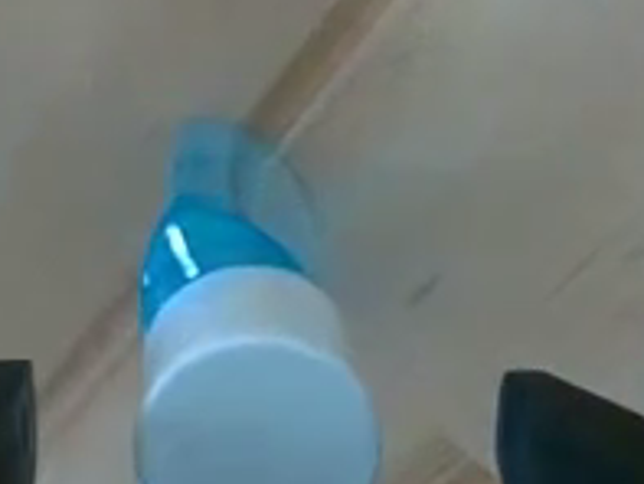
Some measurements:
1. camera to the white cap at (237, 387) distance pls
Round it. Reply in plain English.
About 4 inches from the camera.
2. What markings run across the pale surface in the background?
Brownish diagonal bands and faint dark streaks
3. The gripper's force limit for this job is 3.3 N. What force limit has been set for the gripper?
The gripper's force limit is 3.3 N.
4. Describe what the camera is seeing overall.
A bottle with a pale cap facing the camera and a translucent blue body is seen close up. Behind it is a blurry pale surface with brownish diagonal bands. Dark gripper parts show at the lower left and lower right edges.
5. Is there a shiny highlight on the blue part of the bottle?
Yes, there is a bright white highlight on the blue part.
6. Find out if the spot at pixel (364, 112) is farther than 13 inches from the camera
Return a boolean.
false
7. What's the camera depth reading for the spot at pixel (263, 116)? Round it. Reply in plain English.
7 inches or so.
